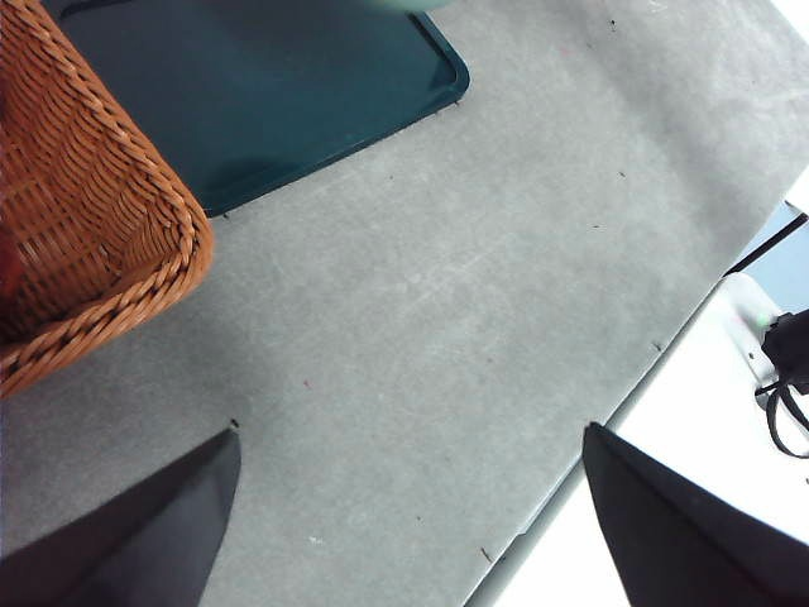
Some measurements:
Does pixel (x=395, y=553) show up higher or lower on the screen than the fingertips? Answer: lower
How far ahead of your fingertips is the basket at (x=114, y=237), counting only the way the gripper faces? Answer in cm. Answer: 17.8 centimeters
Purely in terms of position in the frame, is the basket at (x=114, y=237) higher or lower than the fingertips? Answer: higher
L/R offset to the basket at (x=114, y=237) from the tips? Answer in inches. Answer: 6.0 inches left
